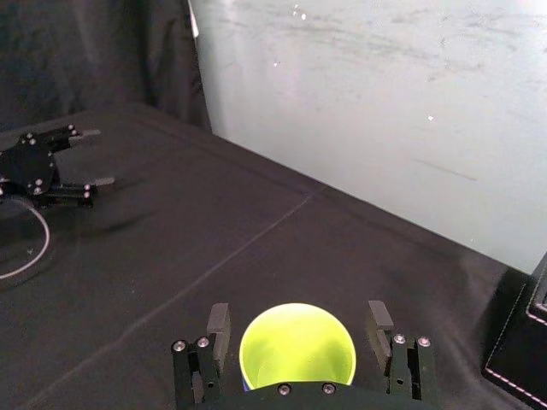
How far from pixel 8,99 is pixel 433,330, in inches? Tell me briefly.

I get 31.5 in.

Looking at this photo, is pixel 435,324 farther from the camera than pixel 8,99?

Nope.

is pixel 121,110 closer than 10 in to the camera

Nope.

